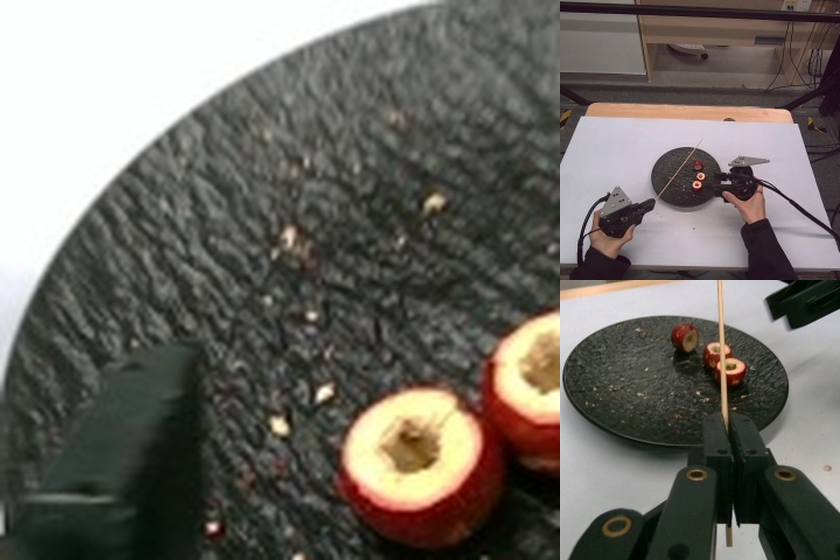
**Question:** Checking: how far is the spot at column 170, row 438 from the black plate seen at column 290, row 203?
**Answer:** 16 cm

**Question:** The spot at column 170, row 438 vs the spot at column 327, row 360, which is nearer the lens?
**Answer:** the spot at column 170, row 438

**Question:** Is the spot at column 446, row 116 out past 50 cm from the camera? Return a boolean.
**Answer:** false

**Question:** Say which is nearer to the lens: the spot at column 458, row 529 or the spot at column 23, row 199.
**Answer:** the spot at column 458, row 529

**Question:** If you measured straight from the spot at column 327, row 360 to the spot at column 533, row 146 with a ruler, what would you get?
**Answer:** 8 cm

**Question:** The spot at column 273, row 26 or the black plate seen at column 290, row 203, farther from camera?
**Answer:** the spot at column 273, row 26

**Question:** depth of the spot at column 533, row 146
**Answer:** 22 cm

